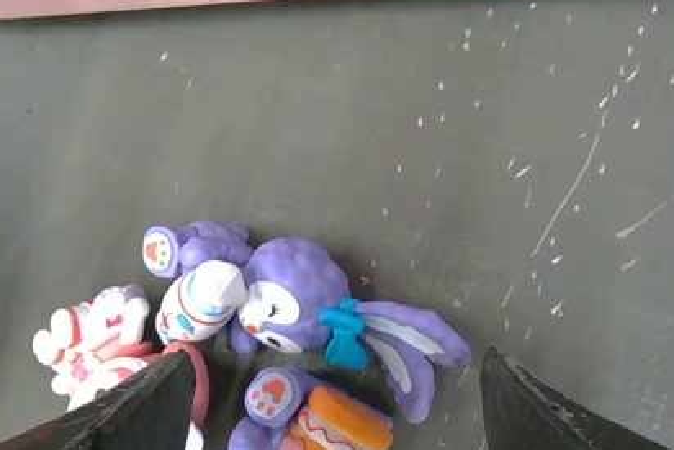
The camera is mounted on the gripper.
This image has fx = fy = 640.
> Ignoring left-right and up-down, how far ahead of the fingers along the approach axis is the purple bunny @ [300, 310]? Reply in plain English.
Moving straight along its axis, the tool tip reaches the level of the purple bunny @ [300, 310] after 2.2 cm.
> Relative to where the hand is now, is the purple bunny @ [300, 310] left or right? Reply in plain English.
Compared with the jaws, the purple bunny @ [300, 310] is off to the left.
